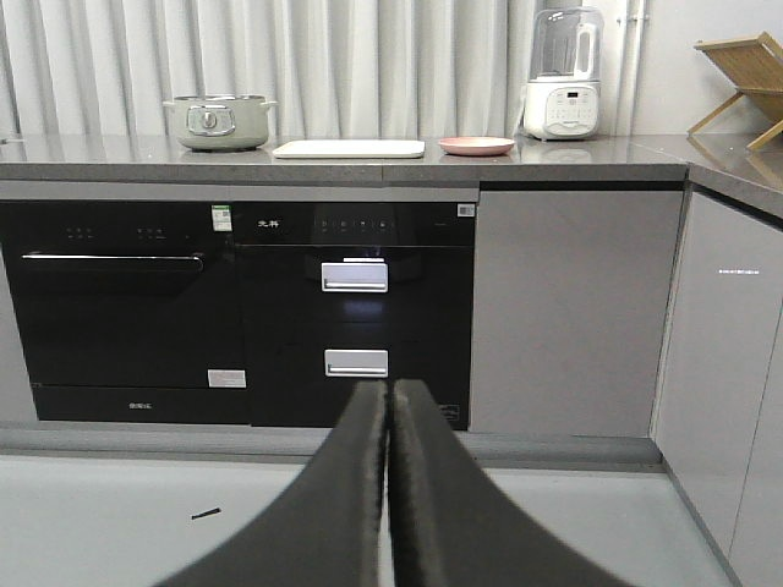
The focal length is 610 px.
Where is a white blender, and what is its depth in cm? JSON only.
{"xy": [564, 86], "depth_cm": 171.2}
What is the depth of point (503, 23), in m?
1.86
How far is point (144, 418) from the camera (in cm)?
166.9
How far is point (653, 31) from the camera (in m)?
1.84
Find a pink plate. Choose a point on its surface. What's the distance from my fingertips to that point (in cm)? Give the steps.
Where the fingertips would meet: pixel (390, 427), depth ≈ 12.0 cm
Pink plate: pixel (458, 146), depth ≈ 150.0 cm
Forward = object depth − fingertip depth = 150.0 − 12.0 = 138.0 cm
Right of the fingertips ≈ 16.7 cm
Down from the fingertips ≈ -35.0 cm
Total distance = √(forward² + right² + down²) = √(138.0² + 16.7² + (-35.0)²) = 143.3 cm
